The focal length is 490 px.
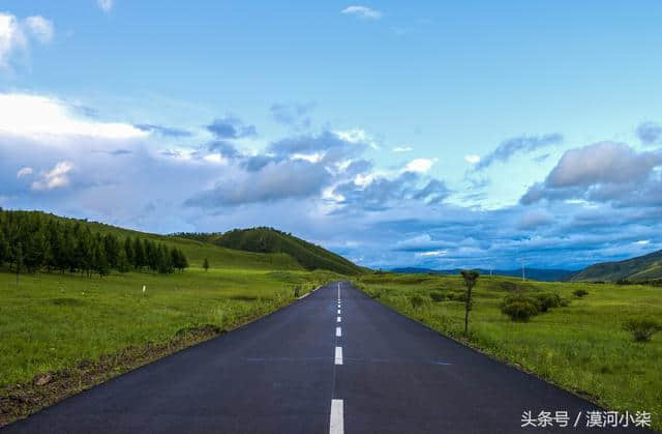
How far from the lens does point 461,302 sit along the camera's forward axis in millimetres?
48250

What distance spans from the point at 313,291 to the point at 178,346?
48903mm

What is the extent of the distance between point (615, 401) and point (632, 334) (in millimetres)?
18528

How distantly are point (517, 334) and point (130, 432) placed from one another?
64.9 ft

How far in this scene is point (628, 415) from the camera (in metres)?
7.54

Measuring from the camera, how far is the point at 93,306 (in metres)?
31.7

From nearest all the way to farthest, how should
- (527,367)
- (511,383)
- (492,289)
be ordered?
(511,383) → (527,367) → (492,289)

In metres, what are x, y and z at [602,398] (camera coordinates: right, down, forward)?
(4.87, 3.25, 8.88)

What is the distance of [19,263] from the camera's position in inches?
2751

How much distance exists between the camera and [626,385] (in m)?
11.1

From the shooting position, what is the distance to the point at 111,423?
21.4ft

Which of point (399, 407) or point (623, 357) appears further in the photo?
point (623, 357)

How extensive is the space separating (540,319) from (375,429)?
2987cm

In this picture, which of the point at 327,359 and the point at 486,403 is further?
the point at 327,359

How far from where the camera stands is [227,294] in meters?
51.1

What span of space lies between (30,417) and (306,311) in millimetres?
23695

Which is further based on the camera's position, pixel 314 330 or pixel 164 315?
pixel 164 315

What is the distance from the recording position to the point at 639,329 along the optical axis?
2175cm

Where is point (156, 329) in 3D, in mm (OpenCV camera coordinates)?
(-6638, 4294, 18844)

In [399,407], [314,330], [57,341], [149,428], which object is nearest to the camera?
[149,428]

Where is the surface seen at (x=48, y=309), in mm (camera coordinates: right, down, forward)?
(-16020, 5213, 28016)

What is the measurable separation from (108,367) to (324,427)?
7.19 m

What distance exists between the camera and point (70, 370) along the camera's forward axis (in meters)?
11.0
